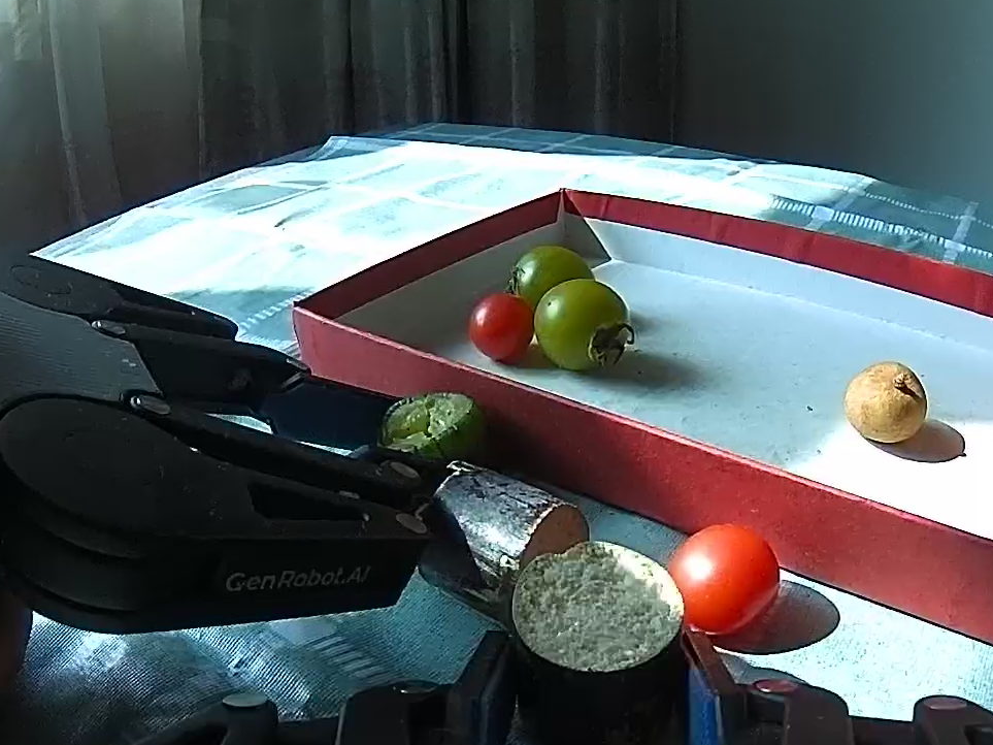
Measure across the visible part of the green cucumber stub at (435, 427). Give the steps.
Physical size ≈ 3.0 cm
Endpoints: (382, 427), (486, 427)
Apparent size = 486 − 382 = 104 px
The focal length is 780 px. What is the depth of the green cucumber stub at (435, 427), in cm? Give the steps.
Depth = focal length × physical size ÷ apparent size = 780 × 3.0 ÷ 104 = 22.5 cm
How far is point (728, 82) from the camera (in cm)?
121.8
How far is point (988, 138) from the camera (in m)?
0.946
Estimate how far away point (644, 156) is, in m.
0.618
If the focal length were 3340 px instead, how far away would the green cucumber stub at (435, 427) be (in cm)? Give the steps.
Depth = focal length × physical size ÷ apparent size = 3340 × 3.0 ÷ 104 = 96.3 cm
